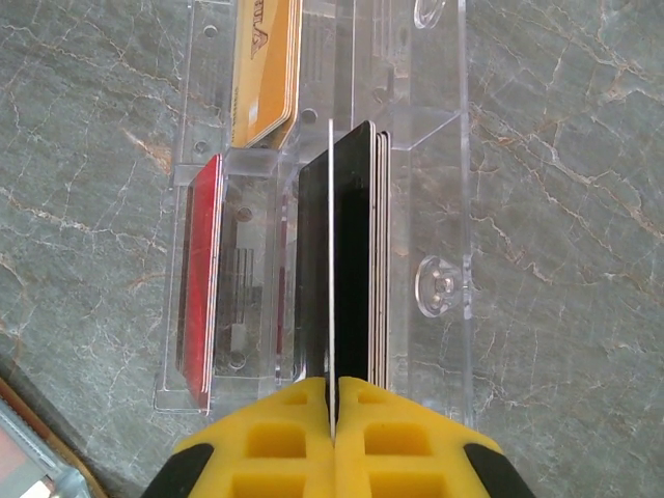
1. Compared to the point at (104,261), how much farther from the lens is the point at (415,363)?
3.0 cm.
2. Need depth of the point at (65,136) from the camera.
19.2 cm.
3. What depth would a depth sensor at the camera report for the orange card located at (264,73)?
14.9 cm.
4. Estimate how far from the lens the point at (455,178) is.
22.6 cm.
